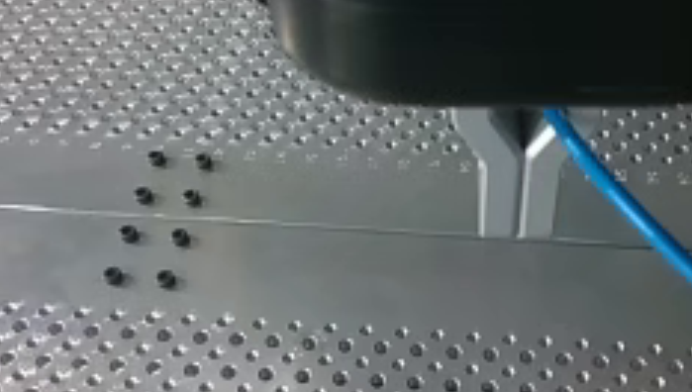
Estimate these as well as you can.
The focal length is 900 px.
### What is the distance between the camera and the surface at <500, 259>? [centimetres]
That's 52.7 cm.

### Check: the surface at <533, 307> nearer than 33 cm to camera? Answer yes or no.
no

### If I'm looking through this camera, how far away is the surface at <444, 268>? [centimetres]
The surface at <444, 268> sits about 52.6 cm away.

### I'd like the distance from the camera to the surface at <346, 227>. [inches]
About 21.7 in from the camera.

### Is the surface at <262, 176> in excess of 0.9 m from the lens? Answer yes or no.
no

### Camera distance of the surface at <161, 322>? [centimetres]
It's roughly 51.9 cm from the lens.

